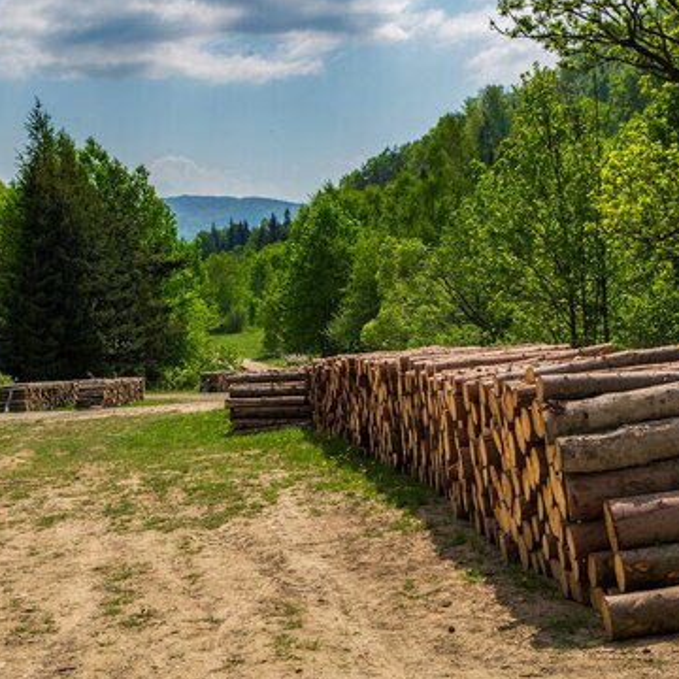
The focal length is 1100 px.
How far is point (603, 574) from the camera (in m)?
8.633
